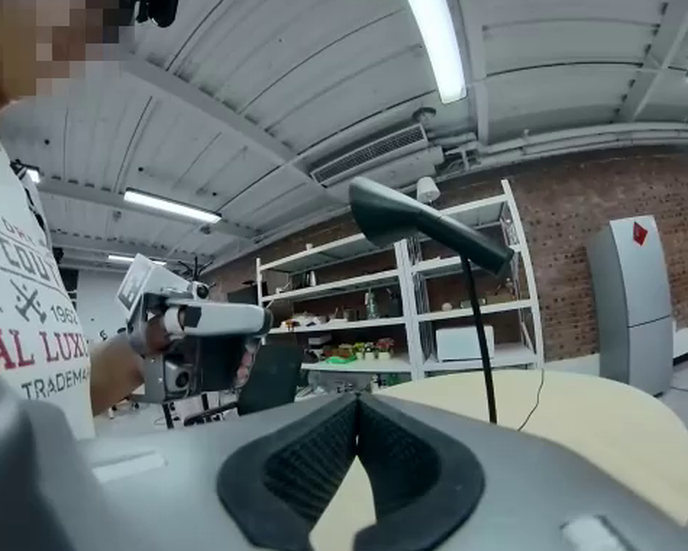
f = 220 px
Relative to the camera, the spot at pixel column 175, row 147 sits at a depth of 1.79 metres.
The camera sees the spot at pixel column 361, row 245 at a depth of 2.36 metres.
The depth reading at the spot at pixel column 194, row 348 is 0.20 metres.
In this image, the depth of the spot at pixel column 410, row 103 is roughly 1.49 metres.
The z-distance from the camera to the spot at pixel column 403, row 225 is 0.35 metres.
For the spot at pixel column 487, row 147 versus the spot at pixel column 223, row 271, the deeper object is the spot at pixel column 223, row 271.
